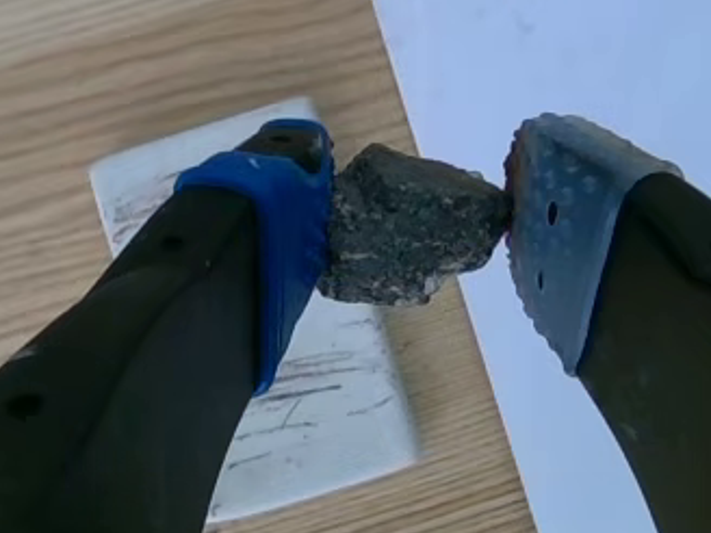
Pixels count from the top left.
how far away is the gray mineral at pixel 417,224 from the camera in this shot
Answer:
13.1 cm from the camera.
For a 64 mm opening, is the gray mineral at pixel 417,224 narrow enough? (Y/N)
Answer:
Y.
